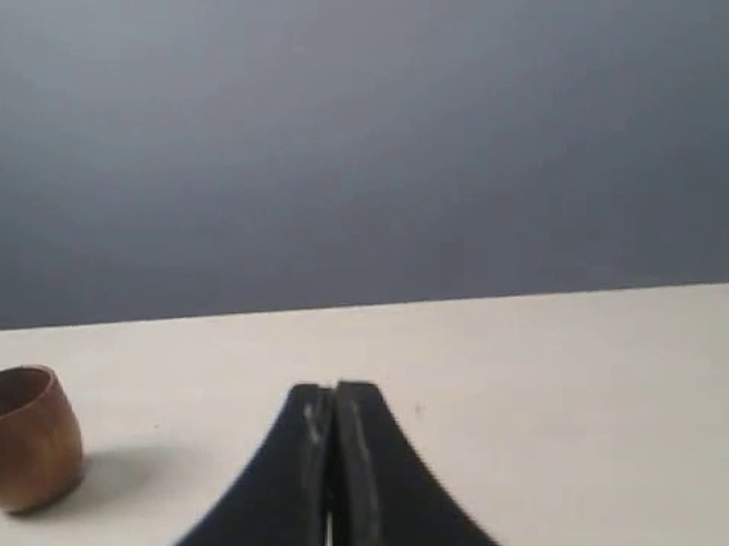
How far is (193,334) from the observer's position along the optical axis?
728 mm

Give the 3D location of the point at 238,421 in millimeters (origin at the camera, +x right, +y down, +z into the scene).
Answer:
(-95, 112, 573)

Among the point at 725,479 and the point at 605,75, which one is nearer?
the point at 725,479

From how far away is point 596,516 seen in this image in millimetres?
436

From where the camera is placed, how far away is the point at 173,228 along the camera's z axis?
0.935 metres

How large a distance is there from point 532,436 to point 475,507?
0.077 meters

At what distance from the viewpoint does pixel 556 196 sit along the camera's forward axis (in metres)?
0.851

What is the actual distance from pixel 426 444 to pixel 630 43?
0.493 meters

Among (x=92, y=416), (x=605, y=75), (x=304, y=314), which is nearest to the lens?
(x=92, y=416)

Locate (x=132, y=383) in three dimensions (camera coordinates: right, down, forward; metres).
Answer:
(-0.201, 0.095, 0.654)

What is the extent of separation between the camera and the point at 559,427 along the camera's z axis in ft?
1.686

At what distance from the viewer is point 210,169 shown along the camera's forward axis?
89.5 cm

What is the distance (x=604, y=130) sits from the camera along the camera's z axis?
32.11 inches

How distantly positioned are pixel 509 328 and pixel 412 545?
1.929 ft

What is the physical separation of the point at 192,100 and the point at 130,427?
425mm

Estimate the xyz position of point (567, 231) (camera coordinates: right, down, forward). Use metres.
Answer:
(0.230, -0.047, 0.866)

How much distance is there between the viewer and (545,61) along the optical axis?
793 millimetres

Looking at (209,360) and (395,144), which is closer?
(209,360)

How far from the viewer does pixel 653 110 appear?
2.628 ft

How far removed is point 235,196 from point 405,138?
219mm

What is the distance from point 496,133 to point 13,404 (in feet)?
1.816

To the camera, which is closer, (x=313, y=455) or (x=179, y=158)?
(x=313, y=455)

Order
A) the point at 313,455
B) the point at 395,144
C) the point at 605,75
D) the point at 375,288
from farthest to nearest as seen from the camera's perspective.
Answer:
the point at 375,288 → the point at 395,144 → the point at 605,75 → the point at 313,455
